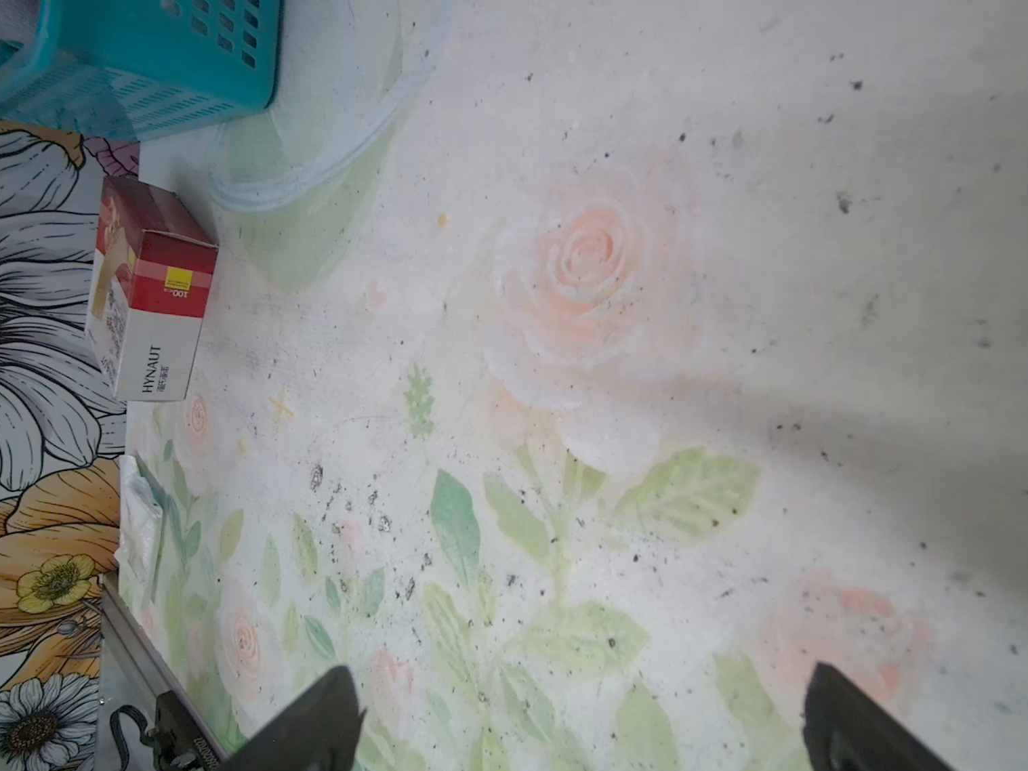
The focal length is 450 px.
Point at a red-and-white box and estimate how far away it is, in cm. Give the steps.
Position in the image: (156, 255)
Edges: (138, 399), (163, 189)
Size in pixels = sqrt((163 - 138)^2 + (399 - 189)^2) = 211 px
Physical size ≈ 16.0 cm
Depth = focal length * physical size / size in pixels = 450 * 16.0 / 211 = 34.1 cm
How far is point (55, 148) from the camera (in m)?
0.43
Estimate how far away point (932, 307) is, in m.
0.12
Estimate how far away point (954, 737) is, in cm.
12.2
